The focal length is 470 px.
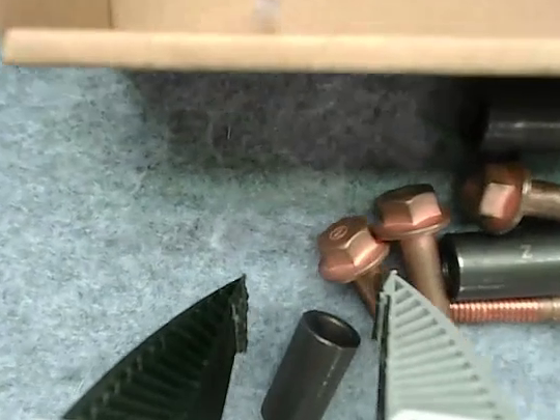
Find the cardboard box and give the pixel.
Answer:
(247,49)

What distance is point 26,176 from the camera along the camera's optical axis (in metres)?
0.126

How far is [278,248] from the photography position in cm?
13.3

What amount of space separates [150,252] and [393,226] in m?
0.067

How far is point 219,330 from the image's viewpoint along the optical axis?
10.9cm

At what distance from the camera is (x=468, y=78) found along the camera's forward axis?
120 millimetres

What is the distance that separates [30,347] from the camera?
0.464ft

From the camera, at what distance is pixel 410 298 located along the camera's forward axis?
0.380 ft

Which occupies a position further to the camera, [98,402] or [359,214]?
[359,214]

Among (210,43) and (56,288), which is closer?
(210,43)

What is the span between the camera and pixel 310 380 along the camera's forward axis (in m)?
0.128

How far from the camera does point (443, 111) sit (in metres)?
0.123

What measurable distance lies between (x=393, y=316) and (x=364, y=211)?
0.032 meters

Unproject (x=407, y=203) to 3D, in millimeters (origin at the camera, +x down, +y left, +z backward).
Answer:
(-1, -31, -115)

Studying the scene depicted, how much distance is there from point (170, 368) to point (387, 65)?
71 mm

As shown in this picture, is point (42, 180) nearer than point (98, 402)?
No

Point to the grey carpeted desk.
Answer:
[91, 202]

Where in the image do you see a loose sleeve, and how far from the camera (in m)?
(311,372), 0.127 m

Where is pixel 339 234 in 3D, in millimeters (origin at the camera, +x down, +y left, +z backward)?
(6, -15, -121)
